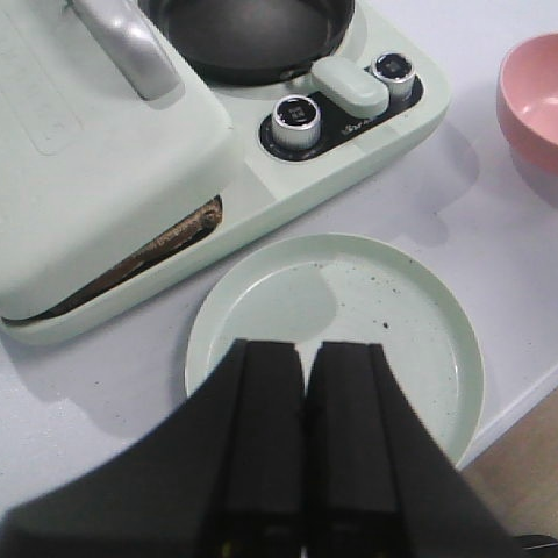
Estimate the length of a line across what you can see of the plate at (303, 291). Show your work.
Actual span: about 18.2 cm
Opposite edges: (207, 296), (483, 369)
Span in pixels = sqrt((483 - 207)^2 + (369 - 296)^2) = 285 px
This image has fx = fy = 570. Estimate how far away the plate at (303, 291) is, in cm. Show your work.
Depth = focal length * actual span / span in pixels = 570 * 18.2 / 285 = 36.4 cm
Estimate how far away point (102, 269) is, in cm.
31.1
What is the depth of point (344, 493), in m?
0.072
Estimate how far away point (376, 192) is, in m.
0.452
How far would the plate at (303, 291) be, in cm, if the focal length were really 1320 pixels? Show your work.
Depth = focal length * actual span / span in pixels = 1320 * 18.2 / 285 = 84.3 cm
